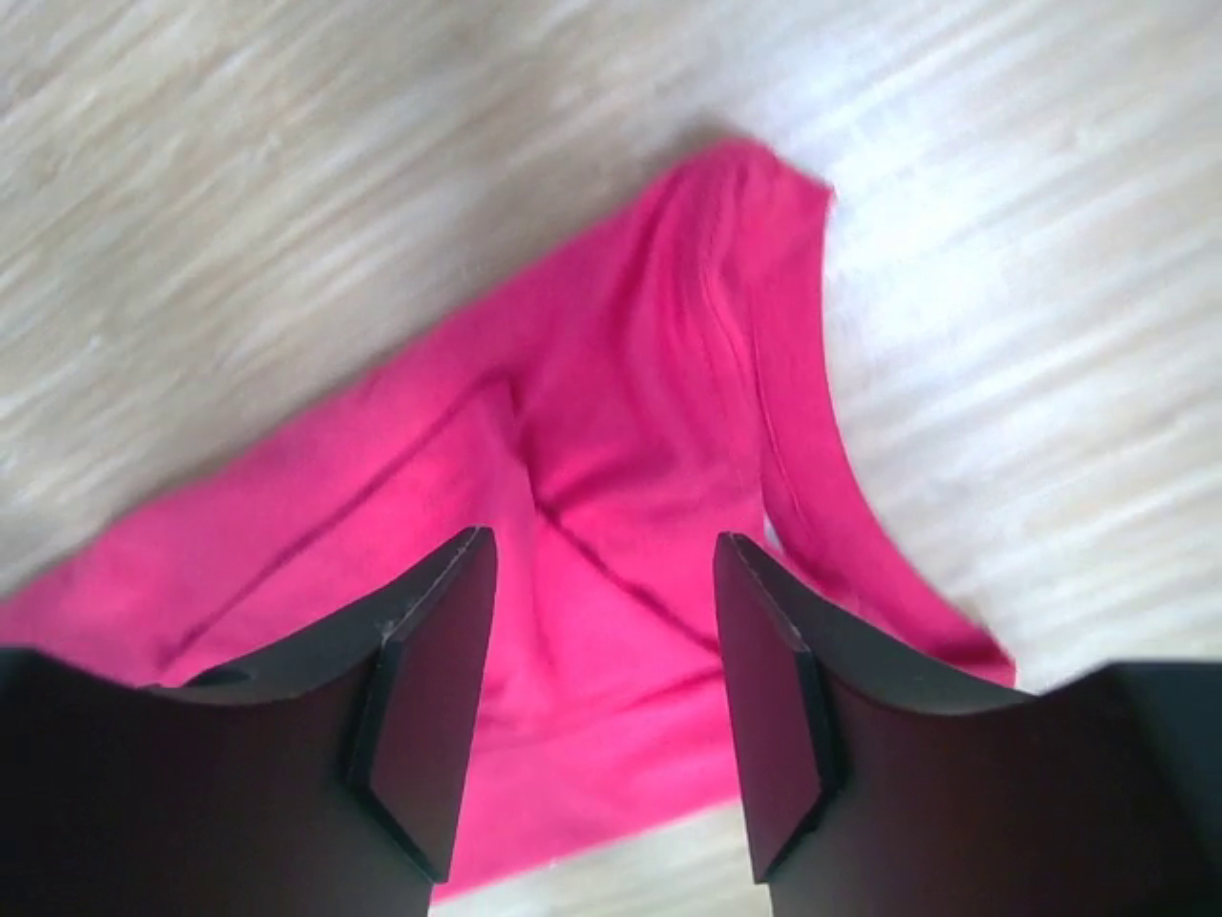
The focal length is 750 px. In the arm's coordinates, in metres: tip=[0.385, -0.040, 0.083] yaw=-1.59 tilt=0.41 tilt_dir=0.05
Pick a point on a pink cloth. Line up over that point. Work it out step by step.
Pink cloth: at (625, 405)
Where the gripper would land: (609, 427)
Offset right in the picture ~ 0.004 m
Offset up in the picture ~ 0.006 m
Picture right, in the arm's axes = (cos(yaw), sin(yaw)) = (cos(-1.59), sin(-1.59)) = (-0.019, -1.000)
Picture up, in the arm's axes = (-sin(yaw), cos(yaw)) = (1.000, -0.019)
Move = offset right * picture right + offset up * picture up = 0.004 * (-0.019, -1.000) + 0.006 * (1.000, -0.019) = (0.006, -0.004) m
Target = tip + move = (0.385, -0.040) + (0.006, -0.004) = (0.391, -0.044) m
Distance to move = sqrt(0.006**2 + (-0.004)**2) = 0.007 m
Lined up to begin with (within 0.02 m)? 0.007 < 0.02, so yes
